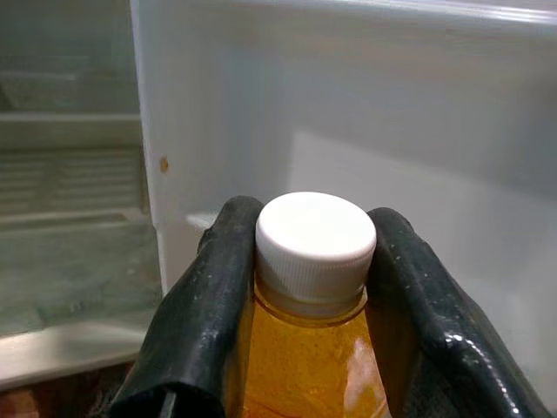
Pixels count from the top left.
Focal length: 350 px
Comparing the surface at (171, 130) with the surface at (372, 262), the object at greater depth is the surface at (171, 130).
Comparing the surface at (491, 326) with the surface at (292, 383), the object at greater depth is the surface at (292, 383).
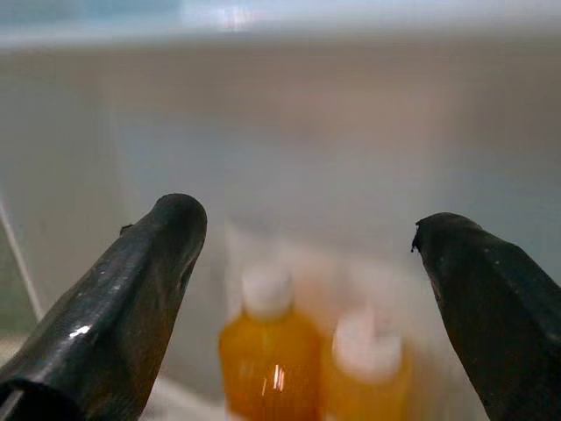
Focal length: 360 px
Comparing the surface at (468, 253) with the surface at (391, 363), the object at greater depth is the surface at (391, 363).
Comparing the surface at (266, 271) with the surface at (426, 233), the object at greater depth is the surface at (266, 271).
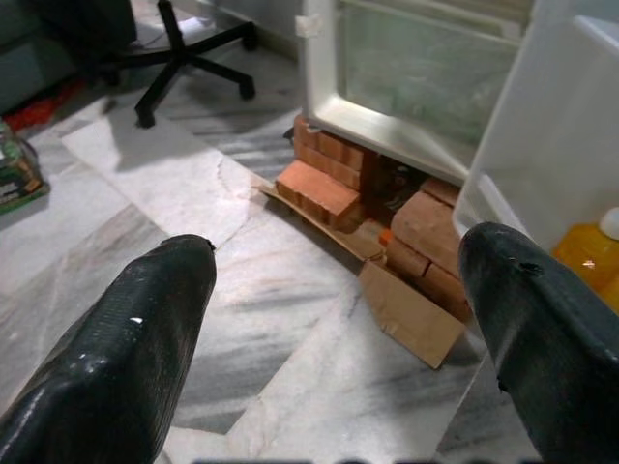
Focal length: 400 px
Comparing the surface at (504, 18) with the surface at (258, 416), the object at greater depth is the surface at (258, 416).
Comparing the surface at (295, 385) with the surface at (471, 303), the object at greater depth is the surface at (295, 385).
